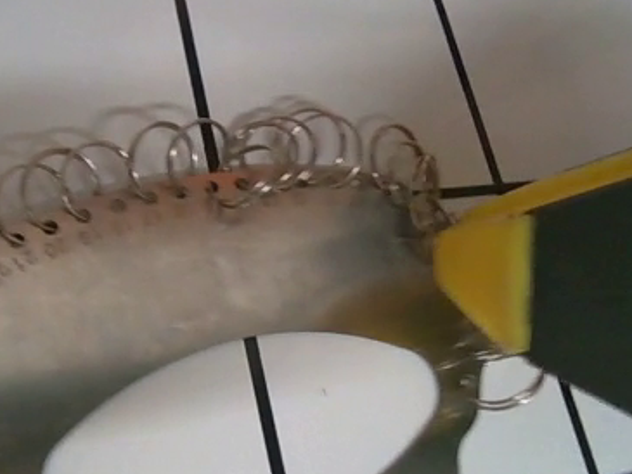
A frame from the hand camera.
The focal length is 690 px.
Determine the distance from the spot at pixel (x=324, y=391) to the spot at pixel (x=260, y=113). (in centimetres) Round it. around 9cm
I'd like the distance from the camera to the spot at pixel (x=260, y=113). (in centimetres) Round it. around 22cm
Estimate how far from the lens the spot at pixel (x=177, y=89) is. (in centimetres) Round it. around 21cm
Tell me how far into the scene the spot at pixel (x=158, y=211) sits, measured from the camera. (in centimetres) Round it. around 20cm
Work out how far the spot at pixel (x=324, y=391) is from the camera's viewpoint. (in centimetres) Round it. around 19cm
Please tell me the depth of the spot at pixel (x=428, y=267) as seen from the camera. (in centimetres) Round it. around 22cm
